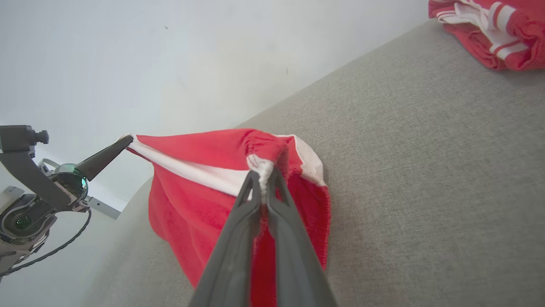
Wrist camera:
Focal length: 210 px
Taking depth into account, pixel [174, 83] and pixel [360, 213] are 62.9 cm apart.
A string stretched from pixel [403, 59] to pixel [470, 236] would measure 22.6 cm.
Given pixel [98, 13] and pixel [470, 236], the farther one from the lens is pixel [98, 13].
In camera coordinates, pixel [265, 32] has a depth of 49.9 cm.
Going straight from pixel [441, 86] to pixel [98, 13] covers 73.3 cm.
